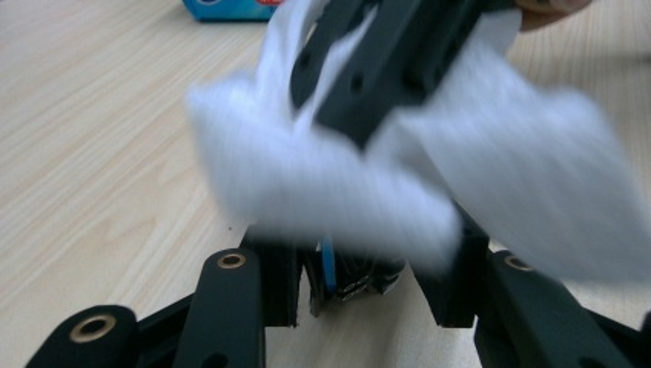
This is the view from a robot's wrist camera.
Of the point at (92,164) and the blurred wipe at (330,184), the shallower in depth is the blurred wipe at (330,184).
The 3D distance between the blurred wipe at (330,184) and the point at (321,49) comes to 0.031 meters.
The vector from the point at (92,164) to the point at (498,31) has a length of 0.207 meters.
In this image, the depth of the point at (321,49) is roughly 0.073 meters.
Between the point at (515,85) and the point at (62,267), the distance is 0.186 meters.
